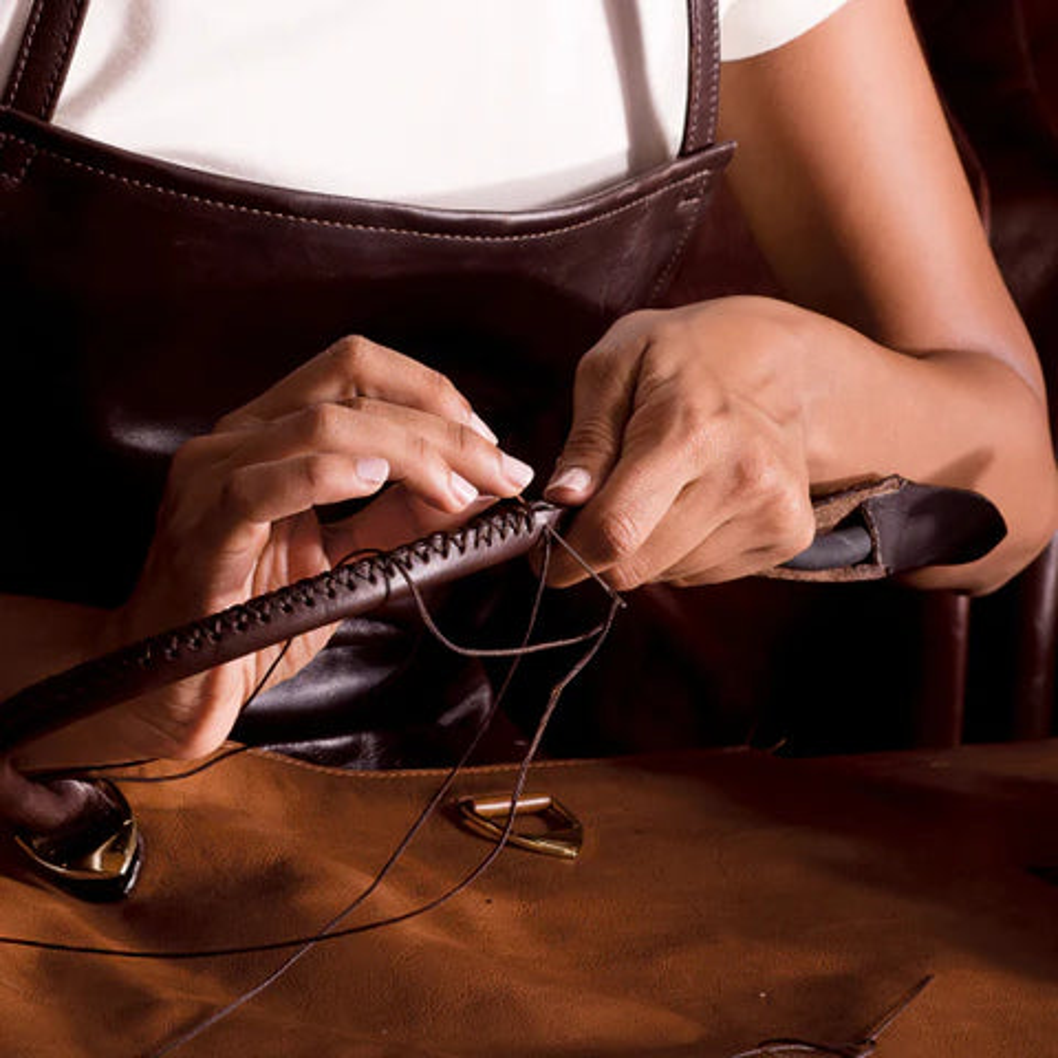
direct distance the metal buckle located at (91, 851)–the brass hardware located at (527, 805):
14 cm.
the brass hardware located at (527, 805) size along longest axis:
4 cm.
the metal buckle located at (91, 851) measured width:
3 cm.
